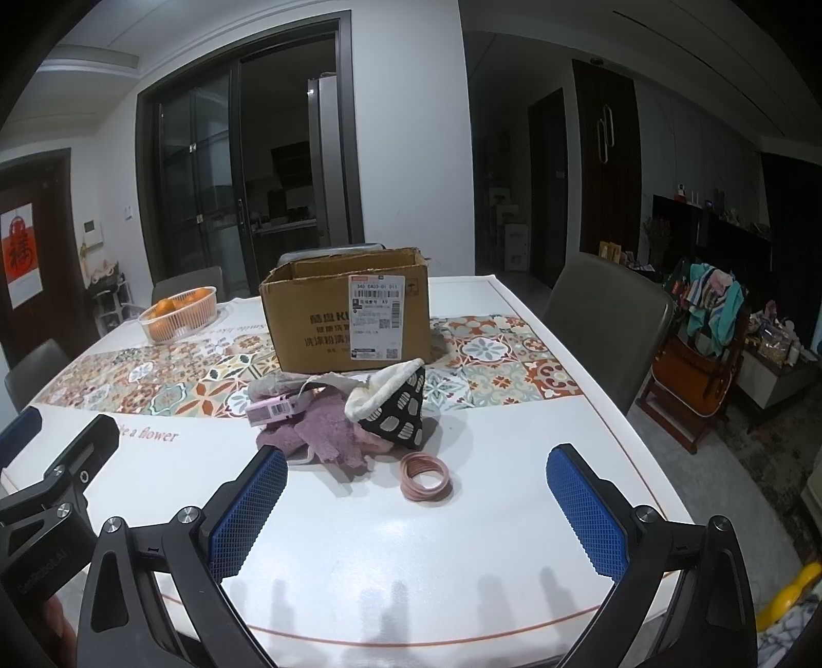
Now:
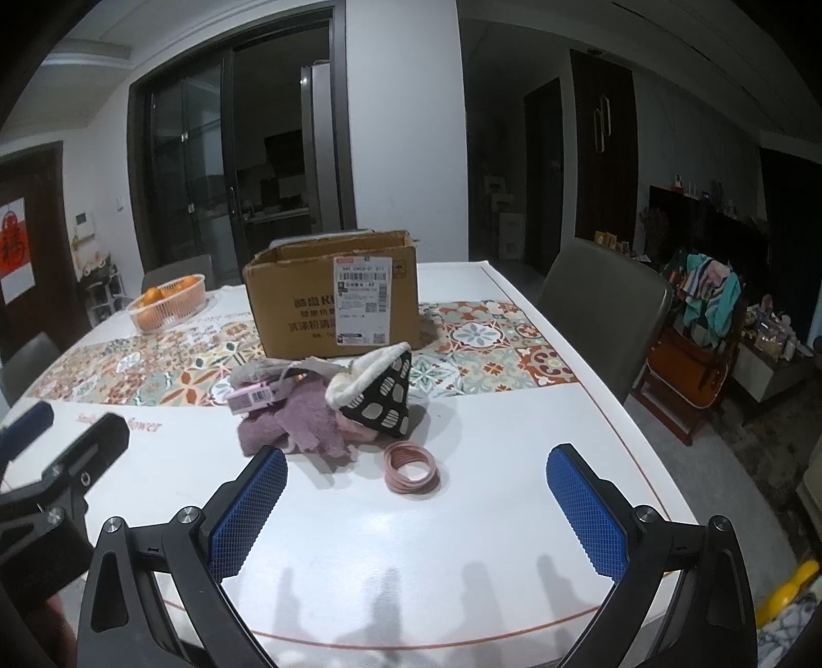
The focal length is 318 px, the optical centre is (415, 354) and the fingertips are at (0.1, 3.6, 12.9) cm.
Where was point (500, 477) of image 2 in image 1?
[508, 486]
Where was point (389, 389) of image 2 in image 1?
[405, 403]
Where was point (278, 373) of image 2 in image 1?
[297, 387]
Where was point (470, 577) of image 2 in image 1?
[475, 578]
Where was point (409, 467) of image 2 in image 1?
[423, 476]
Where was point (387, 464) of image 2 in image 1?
[403, 474]
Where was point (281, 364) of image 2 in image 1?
[299, 378]
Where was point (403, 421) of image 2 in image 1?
[417, 433]
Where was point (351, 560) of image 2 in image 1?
[366, 564]
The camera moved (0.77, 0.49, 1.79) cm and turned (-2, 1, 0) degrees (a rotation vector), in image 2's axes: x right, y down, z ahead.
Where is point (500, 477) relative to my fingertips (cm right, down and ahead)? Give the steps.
In image 1: (508, 486)
Lens distortion: small
Corrected for the turn = (508, 486) rotated by (2, -1, 0) degrees = (501, 473)
Parallax in y = 473 - 477 = -4 px, too small to triangulate
Estimated depth ≈ 26.2 cm
Right of the camera ≈ 7.6 cm
Down from the camera ≈ 11.0 cm
From the fingertips = (right, down, depth) - fingertips = (7.6, 11.0, 26.2) - (0.1, 3.6, 12.9) = (7.5, 7.4, 13.3) cm
Between the fingers? no
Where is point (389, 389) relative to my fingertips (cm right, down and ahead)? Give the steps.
In image 1: (405, 403)
Lens distortion: too large to triangulate
Estimated depth ≈ 27.2 cm
Right of the camera = (x - centre x) · depth / focal length = (389 - 415) · 27.2 / 318 = -2.2 cm
Down from the camera = (y - centre y) · depth / focal length = (389 - 354) · 27.2 / 318 = 3.0 cm
From the fingertips = (right, down, depth) - fingertips = (-2.2, 3.0, 27.2) - (0.1, 3.6, 12.9) = (-2.3, -0.6, 14.3) cm
Between the fingers? no
